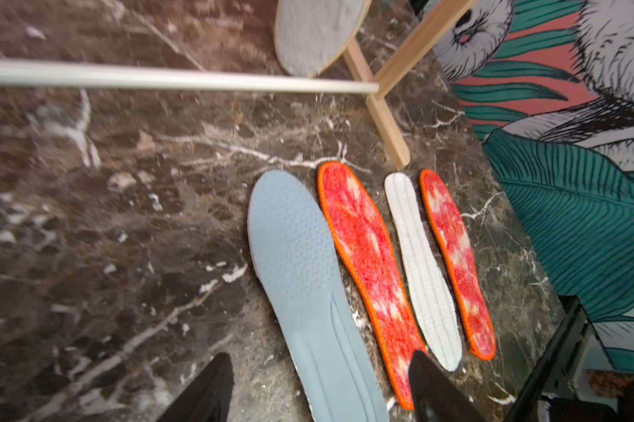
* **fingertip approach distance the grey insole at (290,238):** 136 mm
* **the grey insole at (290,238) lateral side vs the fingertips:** left
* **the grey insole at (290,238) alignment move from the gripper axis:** 25 mm to the left; 30 mm down
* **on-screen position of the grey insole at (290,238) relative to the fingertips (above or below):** above
